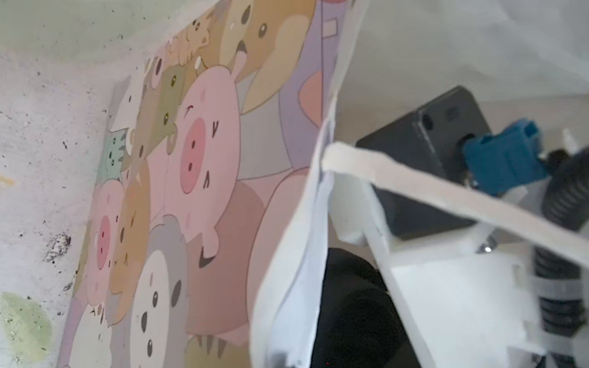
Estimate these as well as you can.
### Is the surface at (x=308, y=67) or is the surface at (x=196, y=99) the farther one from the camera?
surface at (x=196, y=99)

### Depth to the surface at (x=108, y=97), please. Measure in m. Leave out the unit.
0.28

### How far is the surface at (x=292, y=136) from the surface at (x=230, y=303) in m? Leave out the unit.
0.04

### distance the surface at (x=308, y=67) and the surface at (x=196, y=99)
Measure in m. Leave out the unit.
0.07

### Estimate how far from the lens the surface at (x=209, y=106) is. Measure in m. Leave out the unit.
0.15

